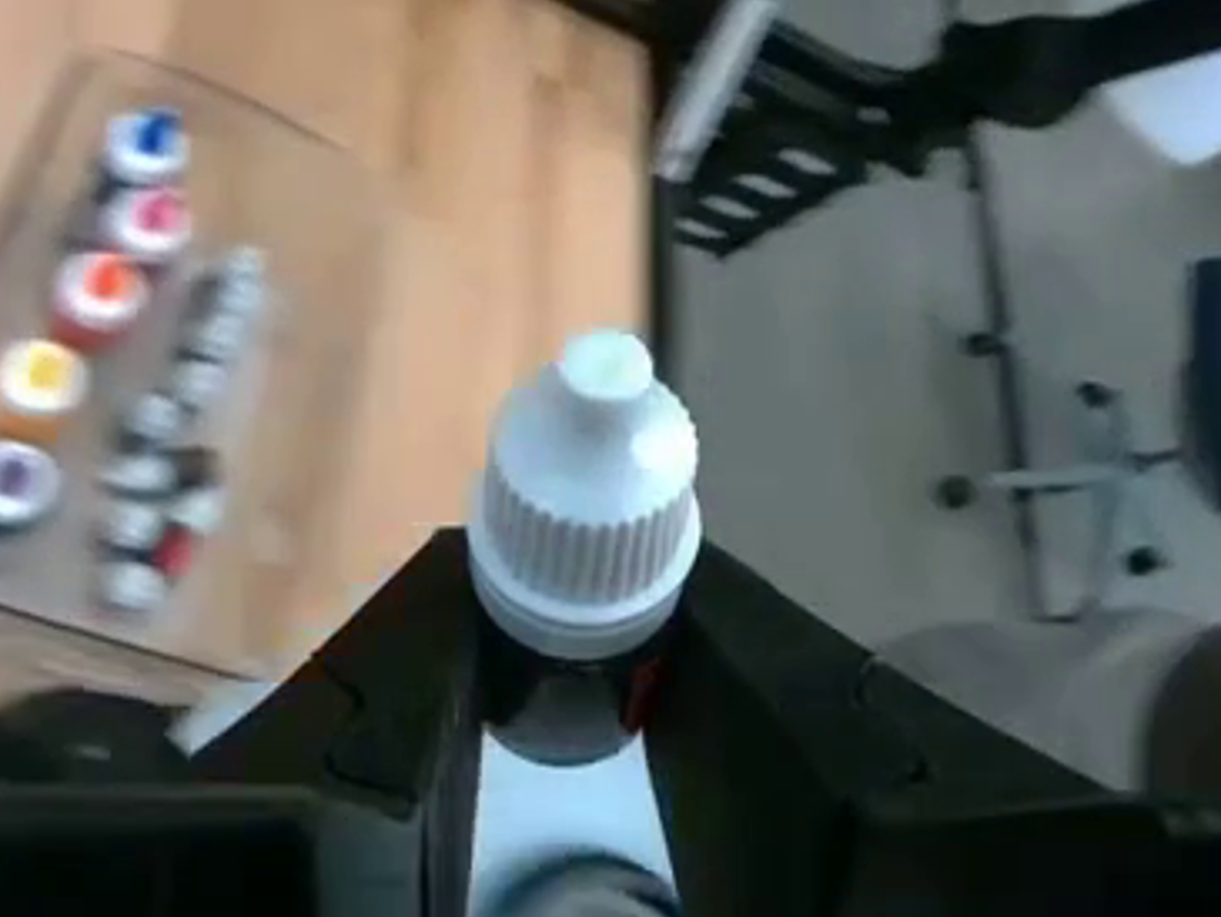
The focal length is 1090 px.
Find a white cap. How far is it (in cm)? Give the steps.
Pixel: (587, 527)
Opposite edges: (476, 495), (694, 495)
Apparent span = 694 - 476 = 218 px
Physical span ≈ 1.7 cm
Distance from the camera = focal length * physical span / apparent span = 1090 * 1.7 / 218 = 8.5 cm
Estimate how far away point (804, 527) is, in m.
1.892
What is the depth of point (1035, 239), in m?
2.598
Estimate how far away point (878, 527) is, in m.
1.993
